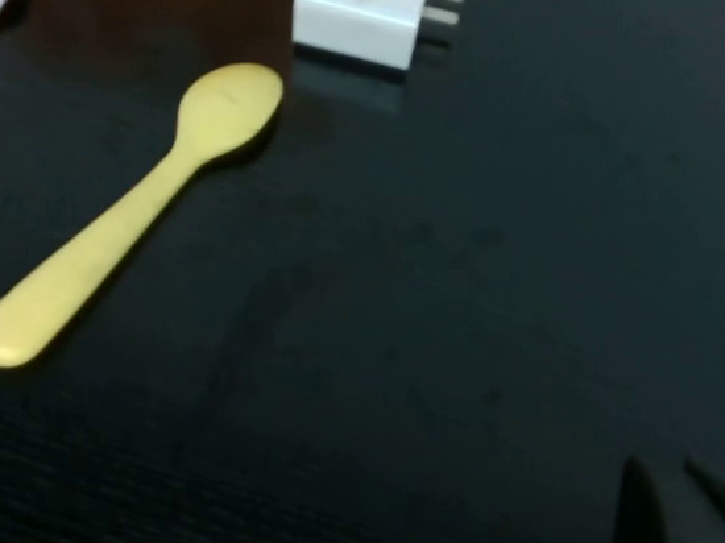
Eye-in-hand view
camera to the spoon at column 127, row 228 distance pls Roughly 293 millimetres from the viewpoint.
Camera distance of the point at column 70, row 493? Close to 246 millimetres.
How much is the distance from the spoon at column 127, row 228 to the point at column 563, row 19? It comes to 225 millimetres.
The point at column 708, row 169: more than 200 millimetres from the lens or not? Yep.
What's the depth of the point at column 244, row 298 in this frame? Estimated at 287 millimetres.
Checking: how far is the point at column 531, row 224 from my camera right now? That's 319 millimetres.
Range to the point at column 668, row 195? Around 335 millimetres.
